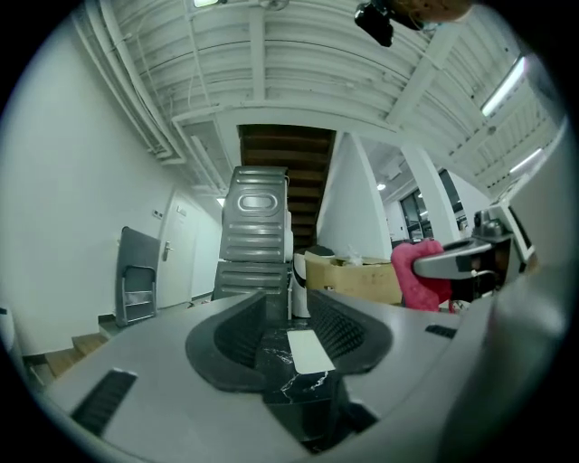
Input: Would you say the spot at <406, 288> or the spot at <258, 158> is farther from the camera? Tell me briefly.
Output: The more distant is the spot at <258, 158>.
Input: farther from camera: the spot at <306, 199> than the spot at <358, 224>?
Output: yes
Input: Which is closest to the camera between the spot at <400, 254> and the spot at <358, 112>? Tell me briefly.
Output: That would be the spot at <400, 254>.
